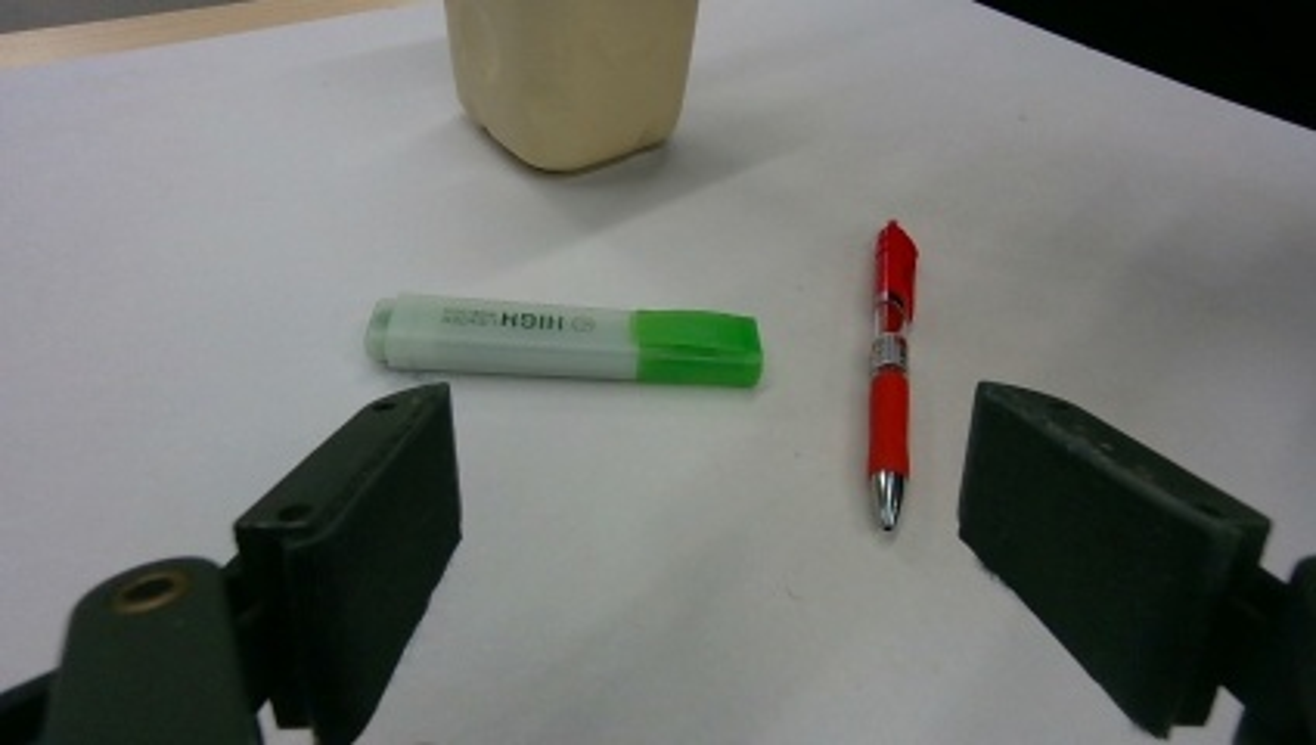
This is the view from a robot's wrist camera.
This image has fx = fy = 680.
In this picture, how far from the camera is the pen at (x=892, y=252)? 26.1cm.
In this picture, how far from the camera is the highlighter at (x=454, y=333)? 20.2cm.
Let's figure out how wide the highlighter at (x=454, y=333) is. 2.2cm.
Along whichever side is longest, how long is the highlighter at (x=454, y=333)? 12.1cm.
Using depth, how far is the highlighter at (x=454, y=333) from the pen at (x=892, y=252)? 16.7cm.
